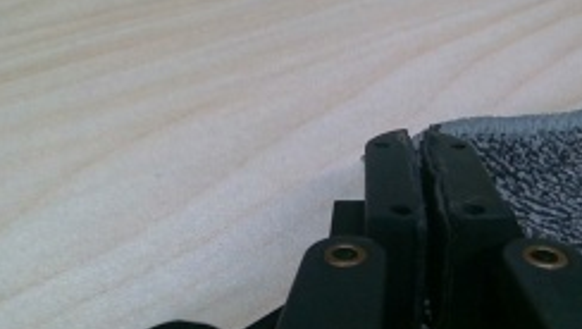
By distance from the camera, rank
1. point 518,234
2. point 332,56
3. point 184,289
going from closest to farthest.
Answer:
point 518,234 → point 184,289 → point 332,56

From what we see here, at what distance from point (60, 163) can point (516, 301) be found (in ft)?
0.355

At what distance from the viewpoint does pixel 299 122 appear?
0.436 feet

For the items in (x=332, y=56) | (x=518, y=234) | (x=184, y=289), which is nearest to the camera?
(x=518, y=234)

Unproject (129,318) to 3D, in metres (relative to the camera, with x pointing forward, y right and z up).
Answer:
(0.112, -0.032, -0.031)

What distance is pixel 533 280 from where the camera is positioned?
63 millimetres

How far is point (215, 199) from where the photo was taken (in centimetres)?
12.4

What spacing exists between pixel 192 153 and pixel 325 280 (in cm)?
7.1

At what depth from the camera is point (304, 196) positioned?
4.82 inches

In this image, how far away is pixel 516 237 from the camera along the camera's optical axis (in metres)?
0.073

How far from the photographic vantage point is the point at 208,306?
112 mm

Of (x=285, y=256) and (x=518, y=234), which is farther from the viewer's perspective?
(x=285, y=256)

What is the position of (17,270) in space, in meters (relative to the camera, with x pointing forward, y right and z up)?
(0.119, -0.056, -0.022)

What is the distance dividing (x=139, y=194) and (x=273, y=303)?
0.135ft

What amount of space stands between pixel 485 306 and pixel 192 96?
93 millimetres

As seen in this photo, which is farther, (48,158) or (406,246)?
(48,158)

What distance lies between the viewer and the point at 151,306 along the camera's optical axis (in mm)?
113

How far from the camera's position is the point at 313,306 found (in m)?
0.063

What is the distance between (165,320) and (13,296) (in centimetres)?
3.2

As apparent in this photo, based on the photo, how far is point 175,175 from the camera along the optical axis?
0.418 feet

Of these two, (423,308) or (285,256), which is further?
(285,256)

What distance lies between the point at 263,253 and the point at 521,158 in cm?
6.0

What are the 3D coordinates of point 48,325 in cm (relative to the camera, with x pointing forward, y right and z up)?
(11.2, -4.8, -3.2)
